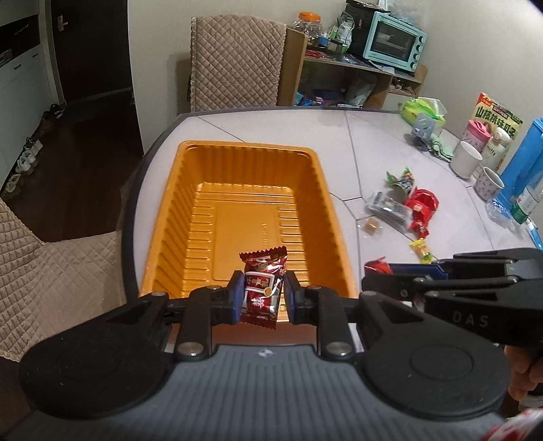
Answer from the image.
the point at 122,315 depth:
7.6 cm
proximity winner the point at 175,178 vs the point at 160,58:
The point at 175,178
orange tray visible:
Yes
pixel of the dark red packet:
263,288
